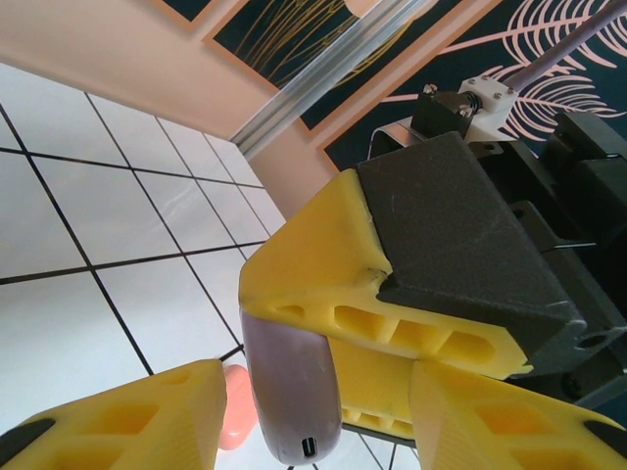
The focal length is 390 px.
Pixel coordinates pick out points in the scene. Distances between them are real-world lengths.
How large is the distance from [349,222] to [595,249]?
0.058m

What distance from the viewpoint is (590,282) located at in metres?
0.078

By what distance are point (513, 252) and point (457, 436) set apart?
36 millimetres

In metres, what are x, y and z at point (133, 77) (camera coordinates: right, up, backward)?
(-0.209, 0.188, -0.452)

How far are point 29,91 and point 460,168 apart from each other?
37.0cm

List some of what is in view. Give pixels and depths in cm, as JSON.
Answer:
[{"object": "coral-pink case", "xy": [236, 412], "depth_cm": 26.4}]

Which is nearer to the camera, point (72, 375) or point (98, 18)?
point (72, 375)

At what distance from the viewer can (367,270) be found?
0.243 feet

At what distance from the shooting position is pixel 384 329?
0.084 meters

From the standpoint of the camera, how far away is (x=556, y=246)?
0.084 meters

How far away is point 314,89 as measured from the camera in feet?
2.215

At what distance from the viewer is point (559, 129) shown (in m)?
0.110

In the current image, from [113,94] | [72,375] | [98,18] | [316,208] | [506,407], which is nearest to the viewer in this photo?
[506,407]

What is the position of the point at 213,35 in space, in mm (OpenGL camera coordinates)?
(-121, 248, -473)

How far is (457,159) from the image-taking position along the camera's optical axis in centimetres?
9.5

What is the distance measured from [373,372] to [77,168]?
29.7cm

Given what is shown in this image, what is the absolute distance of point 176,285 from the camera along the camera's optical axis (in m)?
0.325

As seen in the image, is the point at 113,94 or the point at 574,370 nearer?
the point at 574,370
